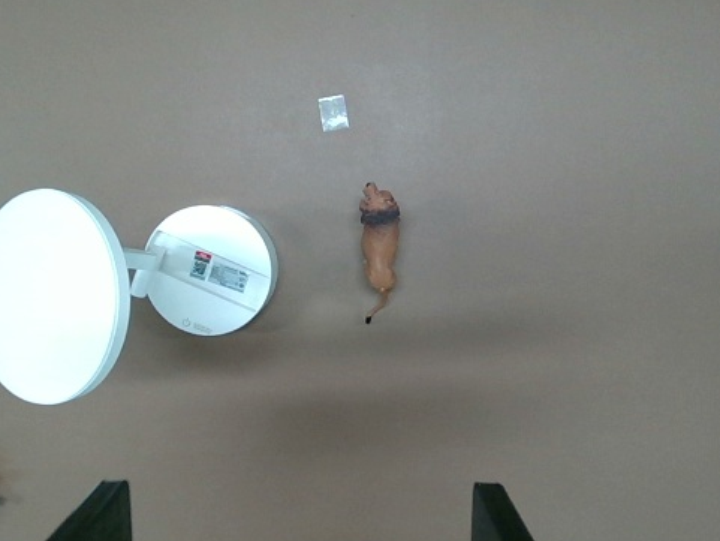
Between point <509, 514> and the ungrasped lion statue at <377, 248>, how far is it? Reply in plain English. About 0.364 metres.
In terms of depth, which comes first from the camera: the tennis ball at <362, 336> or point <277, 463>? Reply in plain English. I can't spot any tennis ball.
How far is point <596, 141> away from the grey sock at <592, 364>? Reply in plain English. I can't find the grey sock in this picture.
